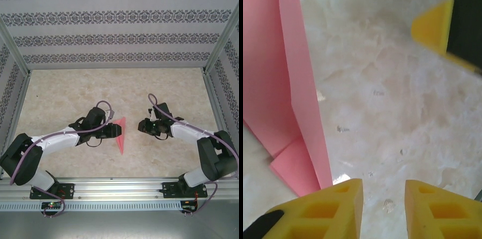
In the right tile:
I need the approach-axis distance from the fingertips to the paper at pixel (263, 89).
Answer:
~6.6cm
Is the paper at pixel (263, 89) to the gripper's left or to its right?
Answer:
left
